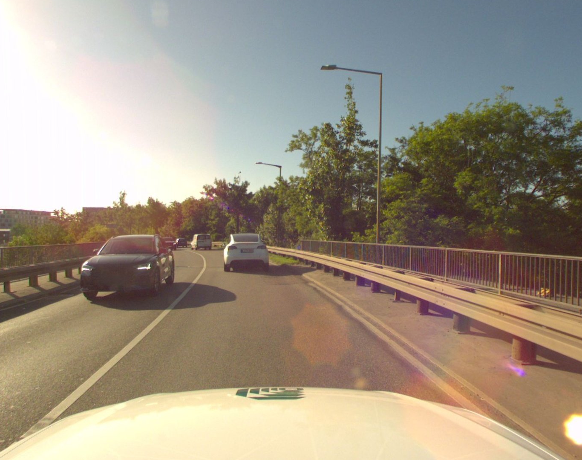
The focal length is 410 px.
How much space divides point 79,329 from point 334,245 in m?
18.4

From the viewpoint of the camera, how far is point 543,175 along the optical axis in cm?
1839

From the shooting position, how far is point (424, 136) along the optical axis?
19357 millimetres

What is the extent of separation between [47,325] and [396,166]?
71.2ft

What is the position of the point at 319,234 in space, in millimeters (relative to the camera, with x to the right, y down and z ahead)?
(1800, 302, 27563)

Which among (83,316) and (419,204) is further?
(419,204)

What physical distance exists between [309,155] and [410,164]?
791 centimetres

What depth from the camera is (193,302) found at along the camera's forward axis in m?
9.13

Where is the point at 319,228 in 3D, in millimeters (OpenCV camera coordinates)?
(1776, -65, 27112)

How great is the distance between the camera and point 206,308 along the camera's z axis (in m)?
8.35

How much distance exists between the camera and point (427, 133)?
19.3m

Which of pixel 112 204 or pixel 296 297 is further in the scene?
pixel 112 204

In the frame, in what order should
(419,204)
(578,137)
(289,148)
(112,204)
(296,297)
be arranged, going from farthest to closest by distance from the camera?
(112,204)
(289,148)
(578,137)
(419,204)
(296,297)

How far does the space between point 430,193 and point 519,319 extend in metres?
15.1

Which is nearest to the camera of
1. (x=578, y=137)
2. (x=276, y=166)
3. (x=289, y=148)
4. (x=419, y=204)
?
(x=419, y=204)

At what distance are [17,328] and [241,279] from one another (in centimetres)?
774

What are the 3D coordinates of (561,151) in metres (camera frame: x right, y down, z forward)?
(11.64, -3.35, 18.77)

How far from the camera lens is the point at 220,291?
11.0m

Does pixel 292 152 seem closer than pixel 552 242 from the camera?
No

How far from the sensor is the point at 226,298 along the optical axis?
9772 millimetres

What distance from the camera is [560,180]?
17728 millimetres

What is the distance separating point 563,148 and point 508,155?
15.1 feet

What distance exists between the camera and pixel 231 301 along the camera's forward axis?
9.23 m
